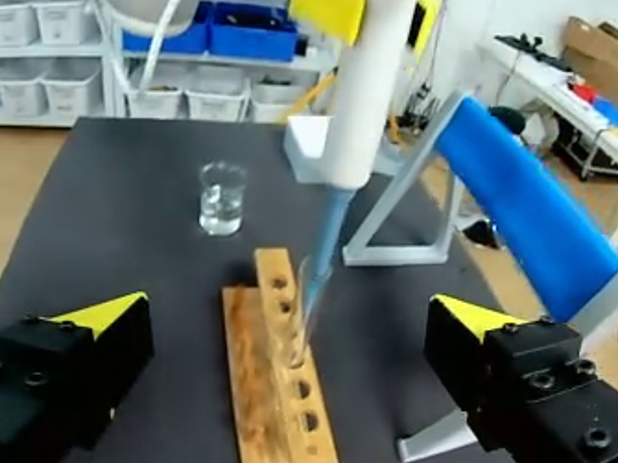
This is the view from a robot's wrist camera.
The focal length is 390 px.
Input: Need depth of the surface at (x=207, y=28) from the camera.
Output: approx. 1562mm
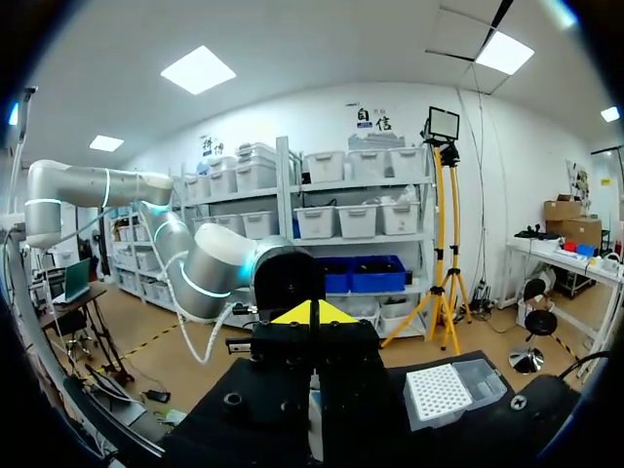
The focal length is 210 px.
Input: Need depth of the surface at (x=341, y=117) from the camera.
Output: approx. 1968mm
